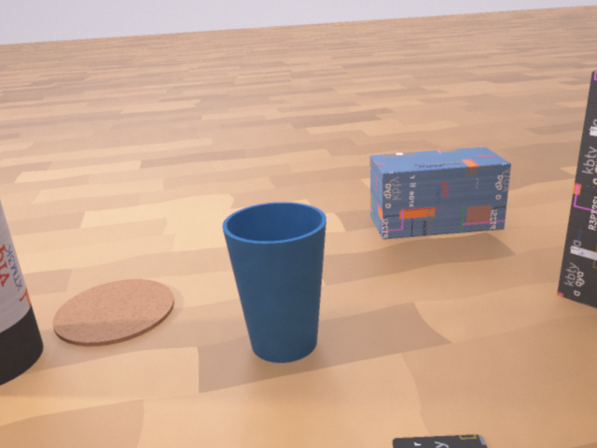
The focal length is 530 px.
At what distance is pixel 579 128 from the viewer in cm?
94.4

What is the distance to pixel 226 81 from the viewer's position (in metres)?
1.71

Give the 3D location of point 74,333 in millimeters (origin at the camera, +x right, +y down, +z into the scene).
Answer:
(-181, 89, 432)

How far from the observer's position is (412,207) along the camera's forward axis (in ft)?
1.83

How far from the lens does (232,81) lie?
1.70 metres

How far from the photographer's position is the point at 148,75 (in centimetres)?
196.4

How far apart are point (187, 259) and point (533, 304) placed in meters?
0.33

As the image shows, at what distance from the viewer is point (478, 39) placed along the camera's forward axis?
254.0 cm

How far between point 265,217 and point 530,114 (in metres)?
0.85

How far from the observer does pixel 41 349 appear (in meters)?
0.42

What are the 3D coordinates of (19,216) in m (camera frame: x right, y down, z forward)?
(-0.364, -0.010, 0.697)

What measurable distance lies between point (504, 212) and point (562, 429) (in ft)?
0.96

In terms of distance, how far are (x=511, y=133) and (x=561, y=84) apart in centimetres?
53.6

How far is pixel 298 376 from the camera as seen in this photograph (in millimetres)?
374

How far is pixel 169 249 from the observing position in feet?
1.89

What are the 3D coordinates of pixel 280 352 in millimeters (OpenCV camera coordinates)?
(-13, 92, 383)
